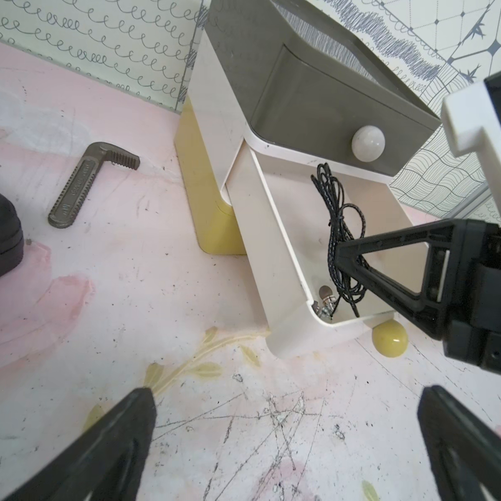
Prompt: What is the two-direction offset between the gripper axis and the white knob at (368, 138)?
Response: Right by 7.1 centimeters, up by 5.5 centimeters.

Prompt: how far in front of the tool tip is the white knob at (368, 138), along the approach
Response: 19.2 centimeters.

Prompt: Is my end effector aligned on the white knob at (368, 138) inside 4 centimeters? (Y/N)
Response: N.

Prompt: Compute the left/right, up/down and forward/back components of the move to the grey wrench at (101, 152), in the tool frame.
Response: Left by 20.6 centimeters, up by 3.2 centimeters, forward by 26.1 centimeters.

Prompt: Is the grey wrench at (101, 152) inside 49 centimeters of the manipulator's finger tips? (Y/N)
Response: Y.

